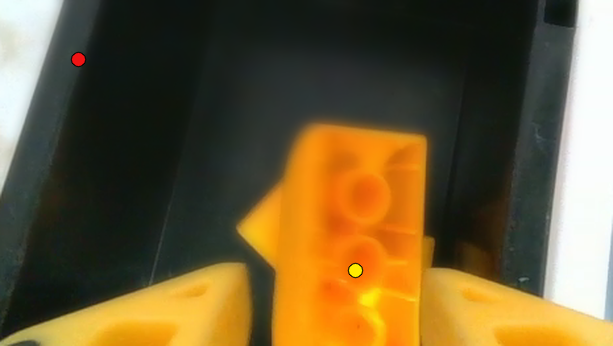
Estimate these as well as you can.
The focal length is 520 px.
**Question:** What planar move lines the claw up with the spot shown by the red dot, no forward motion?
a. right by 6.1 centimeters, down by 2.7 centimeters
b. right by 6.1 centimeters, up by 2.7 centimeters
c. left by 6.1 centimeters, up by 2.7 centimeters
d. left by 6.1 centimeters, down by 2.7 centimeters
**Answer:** c. left by 6.1 centimeters, up by 2.7 centimeters

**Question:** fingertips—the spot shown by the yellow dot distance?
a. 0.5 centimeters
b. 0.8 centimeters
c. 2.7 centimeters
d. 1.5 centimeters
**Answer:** c. 2.7 centimeters

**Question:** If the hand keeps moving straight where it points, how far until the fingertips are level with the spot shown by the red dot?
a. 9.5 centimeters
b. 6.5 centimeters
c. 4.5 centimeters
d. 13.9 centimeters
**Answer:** c. 4.5 centimeters

